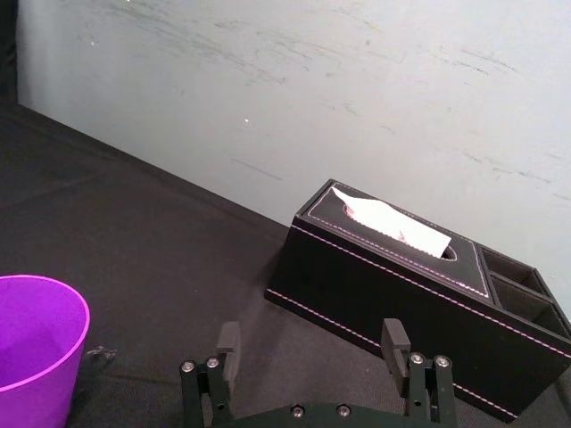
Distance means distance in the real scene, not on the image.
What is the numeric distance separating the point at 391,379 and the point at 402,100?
1.581 ft

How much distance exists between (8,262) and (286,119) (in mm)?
522

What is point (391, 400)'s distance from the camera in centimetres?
28.1

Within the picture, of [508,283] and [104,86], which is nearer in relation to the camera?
[508,283]

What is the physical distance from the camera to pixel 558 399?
34.7 cm

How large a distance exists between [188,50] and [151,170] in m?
0.35

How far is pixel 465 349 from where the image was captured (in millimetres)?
285

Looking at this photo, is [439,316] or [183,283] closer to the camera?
[439,316]

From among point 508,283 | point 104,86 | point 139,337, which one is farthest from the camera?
point 104,86

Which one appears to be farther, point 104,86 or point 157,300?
point 104,86

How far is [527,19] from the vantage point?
52.2 centimetres

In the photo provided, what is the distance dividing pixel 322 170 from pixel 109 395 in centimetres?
56.0

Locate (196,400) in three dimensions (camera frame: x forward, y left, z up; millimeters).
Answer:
(139, 37, -72)

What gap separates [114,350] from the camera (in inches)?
9.56

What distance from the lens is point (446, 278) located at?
278 mm

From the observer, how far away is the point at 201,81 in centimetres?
72.1

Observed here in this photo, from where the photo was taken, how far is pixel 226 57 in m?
0.69

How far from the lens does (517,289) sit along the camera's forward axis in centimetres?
31.7

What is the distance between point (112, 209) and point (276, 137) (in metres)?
0.40

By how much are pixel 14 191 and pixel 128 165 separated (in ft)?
0.47

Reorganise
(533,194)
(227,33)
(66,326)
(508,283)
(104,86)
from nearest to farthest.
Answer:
(66,326) → (508,283) → (533,194) → (227,33) → (104,86)

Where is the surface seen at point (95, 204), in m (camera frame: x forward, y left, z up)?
(0.381, 0.211, 0.016)

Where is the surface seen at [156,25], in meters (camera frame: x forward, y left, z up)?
(0.709, 0.270, 0.396)
